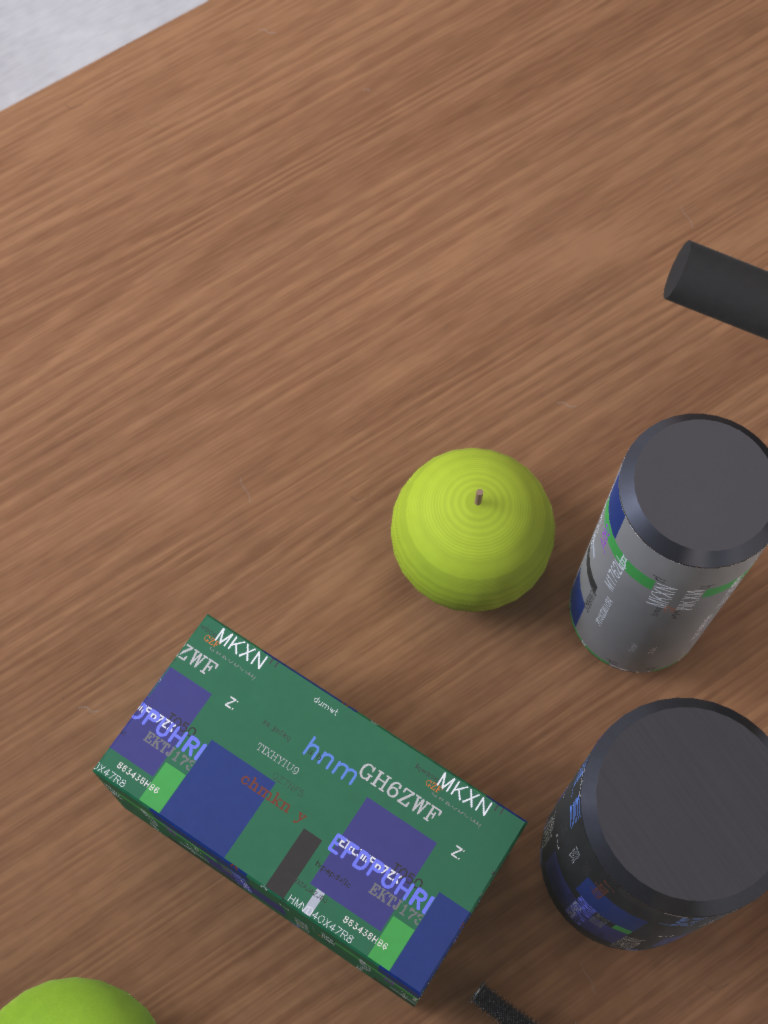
From this vantage point, how far off is the surface at (450, 792)? Tell me briefly.
Answer:
In this image, the depth of the surface at (450, 792) is roughly 49.8 centimeters.
From this vantage point, how far off is the can at (671, 541)? Tell me briefly.
Answer:
In this image, the depth of the can at (671, 541) is roughly 46.5 centimeters.
From this vantage point, how far off is the surface at (305, 335)? Tell me briefly.
Answer:
In this image, the depth of the surface at (305, 335) is roughly 64.0 centimeters.
